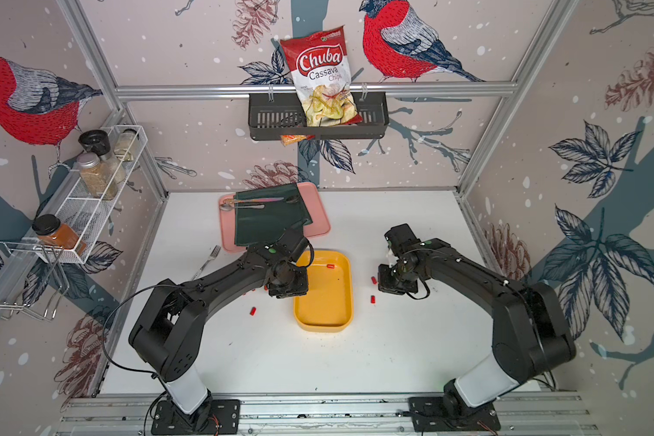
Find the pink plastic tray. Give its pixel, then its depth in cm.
(319, 225), 111.1 cm
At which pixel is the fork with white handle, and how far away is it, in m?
(214, 254), 1.052 m
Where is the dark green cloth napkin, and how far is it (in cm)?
(250, 224), 112.2 cm
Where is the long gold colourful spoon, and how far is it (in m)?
(228, 199), 1.204 m
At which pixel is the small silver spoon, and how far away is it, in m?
(225, 206), 1.163 m
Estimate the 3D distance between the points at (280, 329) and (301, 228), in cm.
35.4
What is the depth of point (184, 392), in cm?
57.8
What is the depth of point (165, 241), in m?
1.084
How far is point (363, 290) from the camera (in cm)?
96.9
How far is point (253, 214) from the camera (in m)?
1.163
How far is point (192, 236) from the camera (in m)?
1.095
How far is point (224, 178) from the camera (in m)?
1.241
